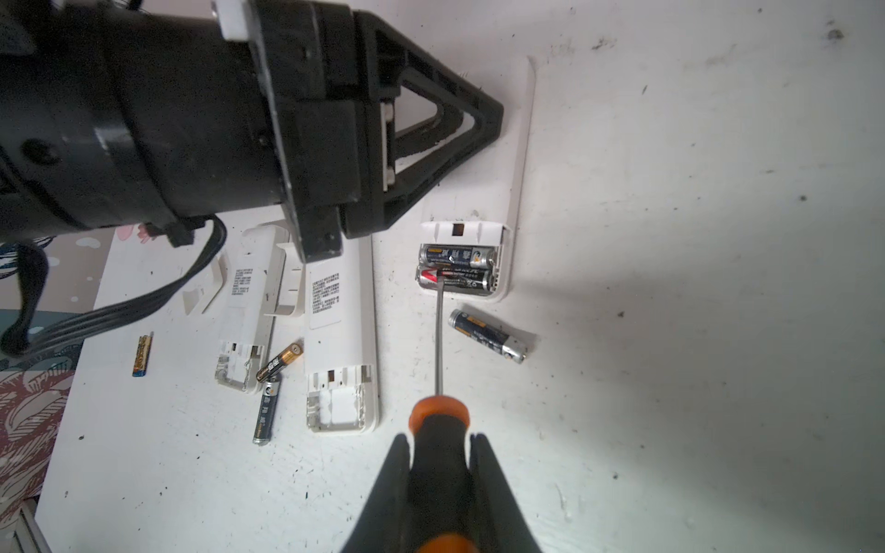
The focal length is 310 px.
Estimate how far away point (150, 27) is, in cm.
8.3
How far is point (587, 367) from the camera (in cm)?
13.8
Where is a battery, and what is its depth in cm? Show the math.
Location: (465, 323)
Edge pixels: (451, 314), (525, 356)
Apparent size = sqrt((525 - 451)^2 + (356 - 314)^2) = 85 px
Actual size ≈ 4.2 cm
Distance from the camera = focal length * actual size / apparent size = 310 * 4.2 / 85 = 15.3 cm
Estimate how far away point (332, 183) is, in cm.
9.1
